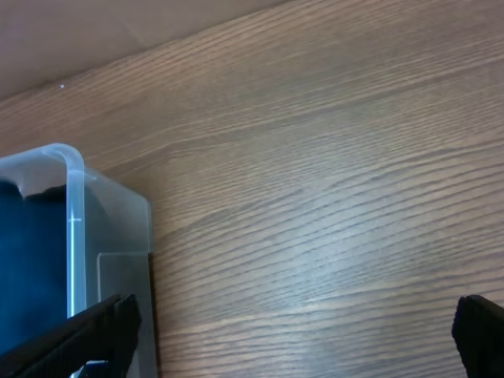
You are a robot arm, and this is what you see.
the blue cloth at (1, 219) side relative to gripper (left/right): left
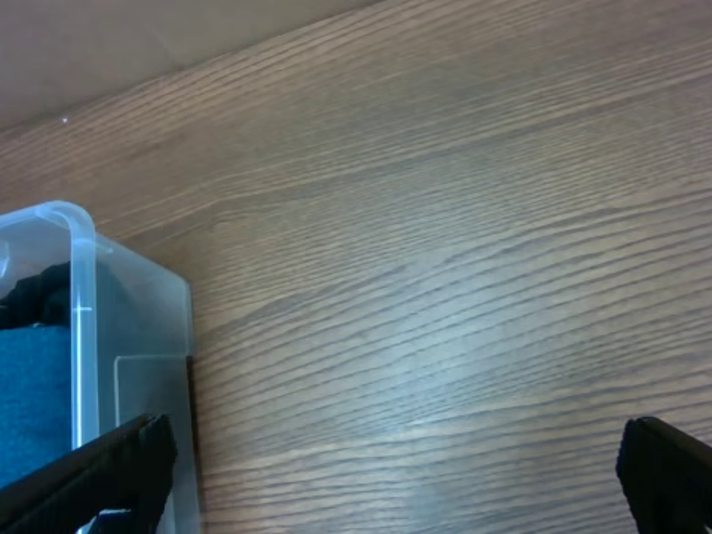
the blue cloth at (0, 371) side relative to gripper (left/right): left
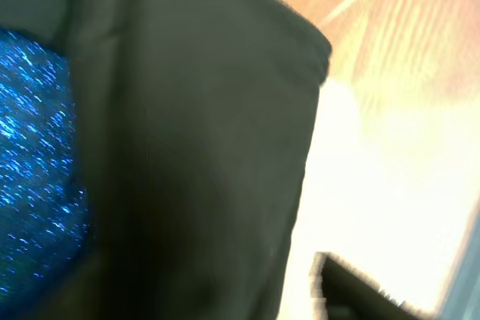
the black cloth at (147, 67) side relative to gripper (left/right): left
